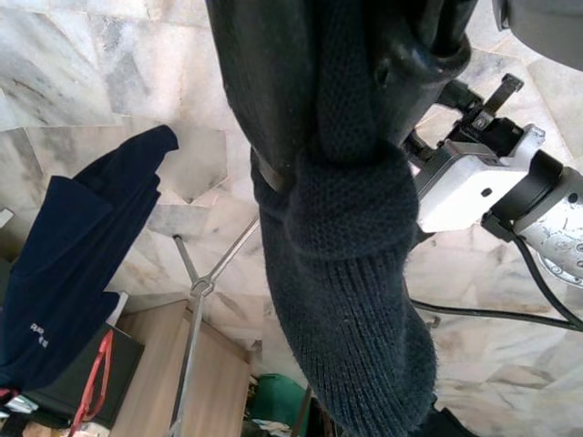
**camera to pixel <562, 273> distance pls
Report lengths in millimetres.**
Approx. 250 mm

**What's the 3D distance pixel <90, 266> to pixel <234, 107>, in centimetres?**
Approx. 80.0 cm

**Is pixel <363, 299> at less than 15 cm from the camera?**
Yes

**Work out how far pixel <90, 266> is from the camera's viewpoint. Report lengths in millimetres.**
Approx. 755 mm

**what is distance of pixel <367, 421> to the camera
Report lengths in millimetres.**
Approx. 75 mm

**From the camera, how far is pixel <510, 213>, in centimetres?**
Approx. 23.7 cm

